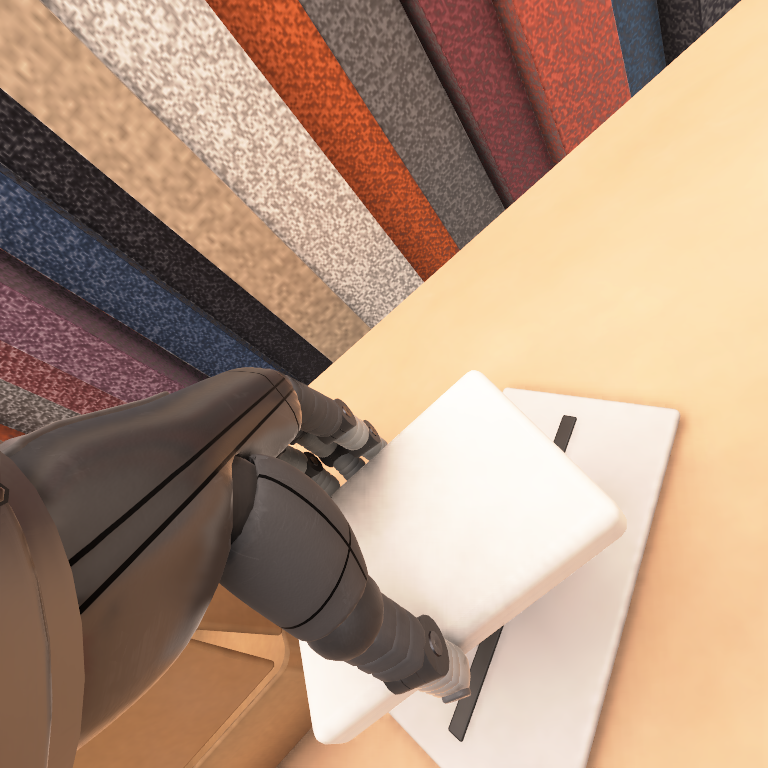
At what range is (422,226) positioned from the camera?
519mm

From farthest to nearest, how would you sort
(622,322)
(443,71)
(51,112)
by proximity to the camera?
(443,71), (51,112), (622,322)

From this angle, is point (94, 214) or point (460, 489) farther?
point (94, 214)

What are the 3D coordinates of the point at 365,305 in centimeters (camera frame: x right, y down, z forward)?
(-2.3, -9.9, 49.9)

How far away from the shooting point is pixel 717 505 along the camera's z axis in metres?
0.176

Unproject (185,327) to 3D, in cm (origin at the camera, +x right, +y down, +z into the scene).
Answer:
(-26.0, -7.4, 51.6)

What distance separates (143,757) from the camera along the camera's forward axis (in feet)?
0.564

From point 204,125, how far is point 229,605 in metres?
0.381

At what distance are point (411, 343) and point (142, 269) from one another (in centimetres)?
34.5

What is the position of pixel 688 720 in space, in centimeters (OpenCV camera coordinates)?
(11.4, 12.6, 14.8)

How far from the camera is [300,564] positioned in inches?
2.89

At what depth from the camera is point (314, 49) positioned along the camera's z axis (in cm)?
38.4

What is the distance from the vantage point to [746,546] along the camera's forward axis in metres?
0.163

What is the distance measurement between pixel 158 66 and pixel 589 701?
49.5 centimetres

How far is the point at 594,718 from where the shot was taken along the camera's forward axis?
159mm

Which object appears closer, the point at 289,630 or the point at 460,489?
the point at 289,630

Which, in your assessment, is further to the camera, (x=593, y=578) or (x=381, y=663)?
(x=593, y=578)

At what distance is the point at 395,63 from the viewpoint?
407 mm

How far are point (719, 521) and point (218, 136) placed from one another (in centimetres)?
45.0

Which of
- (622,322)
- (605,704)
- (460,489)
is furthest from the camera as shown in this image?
(622,322)

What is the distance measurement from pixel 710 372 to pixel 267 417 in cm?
22.8

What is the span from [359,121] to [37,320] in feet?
1.344

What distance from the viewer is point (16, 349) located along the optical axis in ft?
1.565
